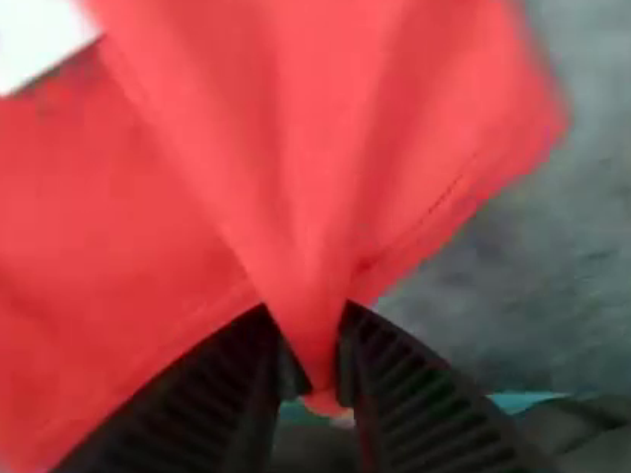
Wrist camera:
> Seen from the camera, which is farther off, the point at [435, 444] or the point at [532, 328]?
point at [532, 328]
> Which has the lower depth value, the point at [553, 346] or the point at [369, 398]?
point at [369, 398]
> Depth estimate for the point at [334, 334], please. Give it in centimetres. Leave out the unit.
13.1
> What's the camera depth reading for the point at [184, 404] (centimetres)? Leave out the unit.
10.1
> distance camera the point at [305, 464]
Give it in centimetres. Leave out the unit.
17.9
